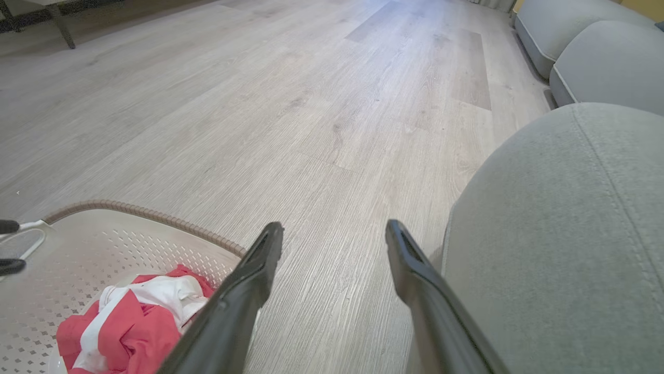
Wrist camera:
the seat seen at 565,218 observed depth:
19 centimetres
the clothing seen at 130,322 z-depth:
28 centimetres
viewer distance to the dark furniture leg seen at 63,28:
83 centimetres
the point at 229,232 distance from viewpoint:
49 centimetres
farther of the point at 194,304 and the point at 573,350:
the point at 194,304
